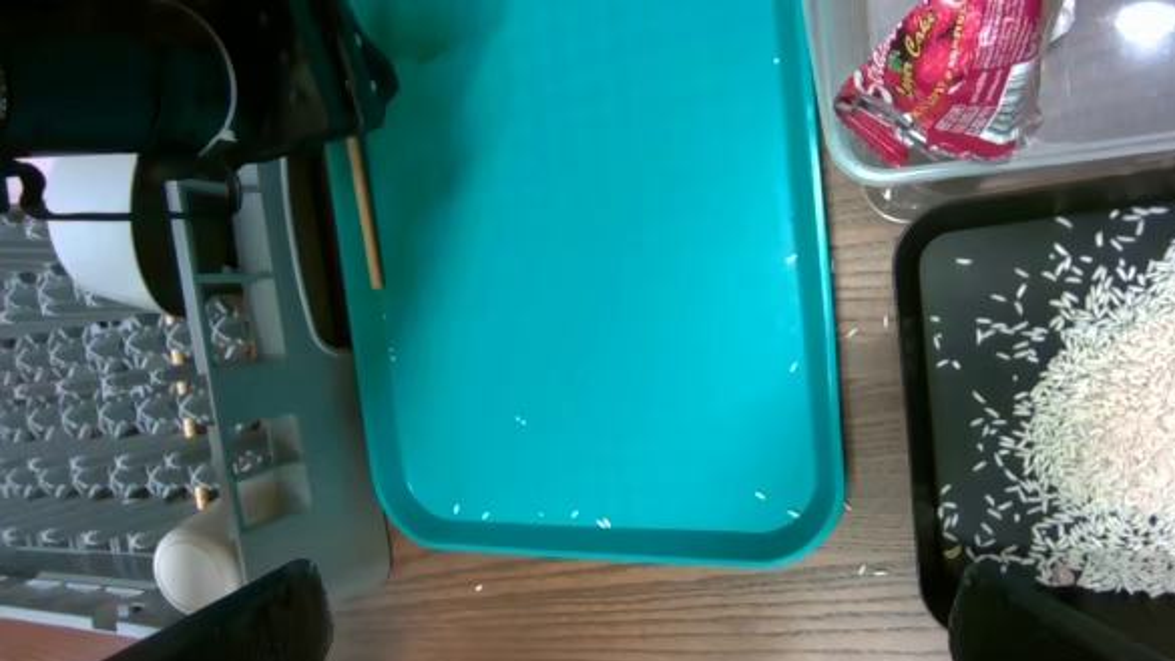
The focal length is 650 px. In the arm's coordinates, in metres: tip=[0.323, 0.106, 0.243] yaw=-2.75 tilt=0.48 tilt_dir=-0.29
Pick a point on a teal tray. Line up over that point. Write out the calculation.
Teal tray: at (595, 330)
Spot straight below the gripper: (824, 372)
Gap right in the image: about -0.127 m
Gap up in the image: about 0.015 m
Image right, in the arm's axes = (cos(yaw), sin(yaw)) = (cos(-2.75), sin(-2.75)) = (-0.924, -0.382)
Image up, in the arm's axes = (-sin(yaw), cos(yaw)) = (0.382, -0.924)
Move = gap right * image right + gap up * image up = -0.127 * (-0.924, -0.382) + 0.015 * (0.382, -0.924) = (0.123, 0.035) m
Goal = tip + move = (0.323, 0.106) + (0.123, 0.035) = (0.446, 0.141) m
Length of the move = sqrt(0.123^2 + 0.035^2) = 0.128 m
Lined up already (within 0.02 m)? 0.128 >= 0.02, so no
